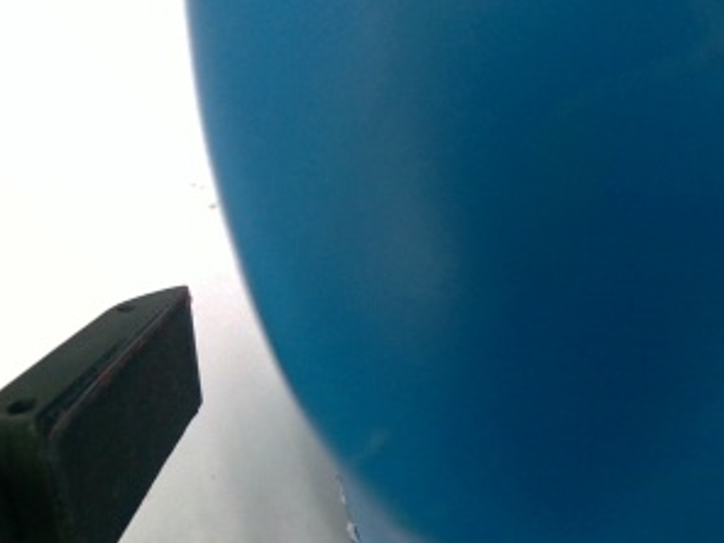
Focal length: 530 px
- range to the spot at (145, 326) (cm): 8.0
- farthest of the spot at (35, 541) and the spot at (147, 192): spot at (147, 192)
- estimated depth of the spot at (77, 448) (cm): 6.4
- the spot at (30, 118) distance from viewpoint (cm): 24.7
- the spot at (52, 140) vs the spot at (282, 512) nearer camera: spot at (282, 512)
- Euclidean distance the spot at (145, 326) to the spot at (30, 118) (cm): 21.8
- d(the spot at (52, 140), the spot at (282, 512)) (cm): 18.9
